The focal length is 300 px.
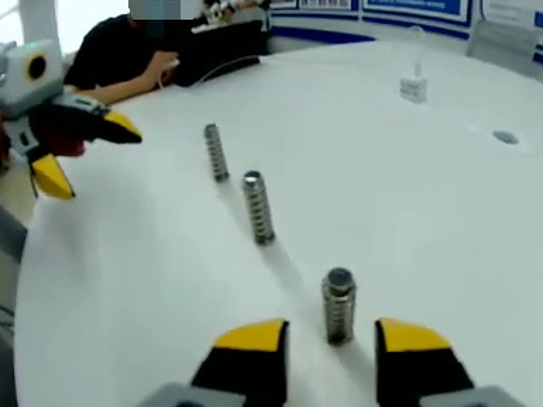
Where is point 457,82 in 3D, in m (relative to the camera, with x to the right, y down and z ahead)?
(0.389, -0.261, 0.503)

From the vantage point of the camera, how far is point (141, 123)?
475 millimetres

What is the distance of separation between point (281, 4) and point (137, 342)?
14.196ft

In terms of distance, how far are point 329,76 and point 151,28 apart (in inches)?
20.05

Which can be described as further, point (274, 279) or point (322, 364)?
point (274, 279)

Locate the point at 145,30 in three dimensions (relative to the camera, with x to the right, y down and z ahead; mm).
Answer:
(-367, -449, 655)

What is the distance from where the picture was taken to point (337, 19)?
269.0 cm

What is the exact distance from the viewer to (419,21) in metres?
1.863

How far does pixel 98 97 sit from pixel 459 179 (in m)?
0.751

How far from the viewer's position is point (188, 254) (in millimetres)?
222

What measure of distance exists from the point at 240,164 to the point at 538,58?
2.066 metres

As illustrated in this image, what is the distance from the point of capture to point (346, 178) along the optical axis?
273 millimetres

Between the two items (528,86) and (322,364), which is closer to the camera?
(322,364)

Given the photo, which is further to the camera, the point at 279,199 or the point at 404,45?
the point at 404,45

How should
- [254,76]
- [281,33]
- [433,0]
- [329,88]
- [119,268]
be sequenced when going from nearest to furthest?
1. [119,268]
2. [329,88]
3. [254,76]
4. [433,0]
5. [281,33]

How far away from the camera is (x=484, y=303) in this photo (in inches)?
5.73

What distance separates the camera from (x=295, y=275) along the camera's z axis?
0.639 feet

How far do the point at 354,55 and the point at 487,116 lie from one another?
46.8 centimetres

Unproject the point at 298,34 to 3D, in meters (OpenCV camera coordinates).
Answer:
(0.266, -2.206, 3.429)

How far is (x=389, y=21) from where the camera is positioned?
2.129m

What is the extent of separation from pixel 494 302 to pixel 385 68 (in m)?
0.602

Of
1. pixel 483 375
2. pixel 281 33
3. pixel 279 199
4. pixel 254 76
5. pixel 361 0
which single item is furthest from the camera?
pixel 281 33

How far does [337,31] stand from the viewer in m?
2.789
